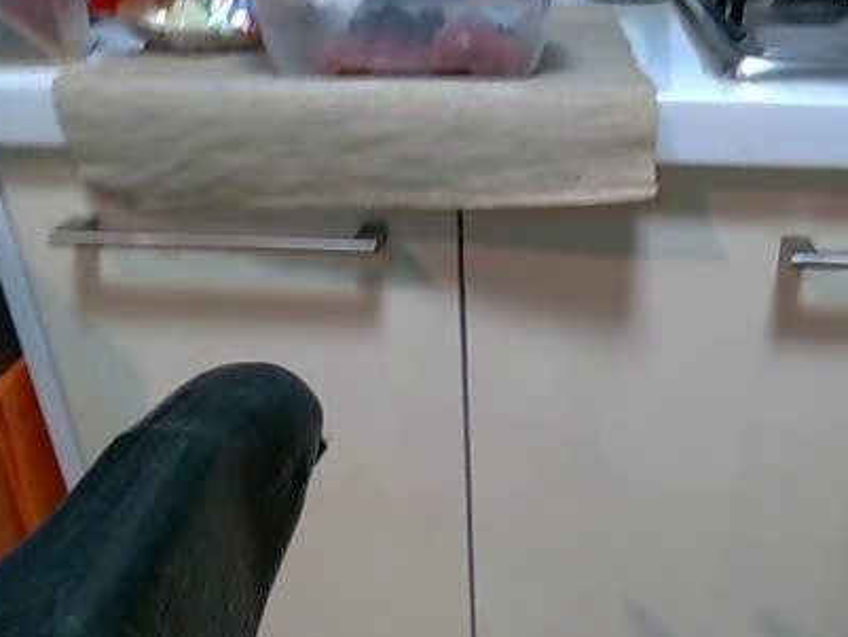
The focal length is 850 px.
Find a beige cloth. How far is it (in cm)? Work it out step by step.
Pixel: (172, 134)
Edges: (63, 130), (655, 102)
Apparent size = √((655 − 63)² + (130 − 102)²) = 593 px
Actual size ≈ 33.1 cm
Distance = focal length × actual size / apparent size = 850 × 33.1 / 593 = 47.4 cm
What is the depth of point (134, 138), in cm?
47.7
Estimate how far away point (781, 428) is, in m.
0.548
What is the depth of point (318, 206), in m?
0.487
